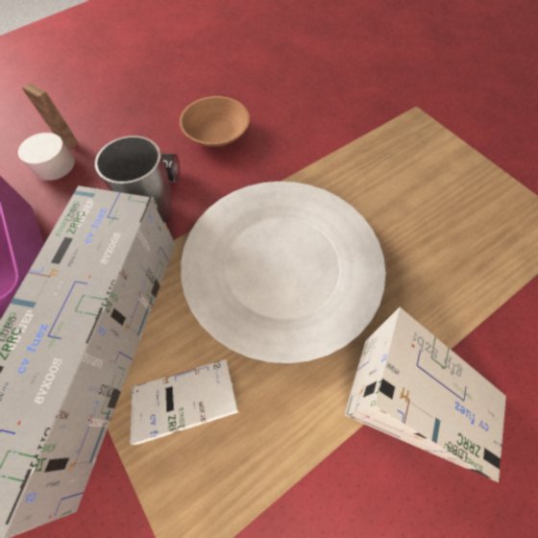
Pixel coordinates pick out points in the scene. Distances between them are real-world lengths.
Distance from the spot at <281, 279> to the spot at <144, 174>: 19 cm
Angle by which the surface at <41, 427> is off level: 0°
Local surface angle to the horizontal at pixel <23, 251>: 90°
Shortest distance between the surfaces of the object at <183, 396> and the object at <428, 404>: 9 cm
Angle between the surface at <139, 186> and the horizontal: 89°
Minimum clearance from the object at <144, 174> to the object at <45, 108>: 13 cm
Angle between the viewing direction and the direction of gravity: 27°
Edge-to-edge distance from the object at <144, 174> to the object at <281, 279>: 3 cm
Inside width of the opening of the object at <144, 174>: 6 cm
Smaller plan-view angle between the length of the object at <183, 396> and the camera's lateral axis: 17°
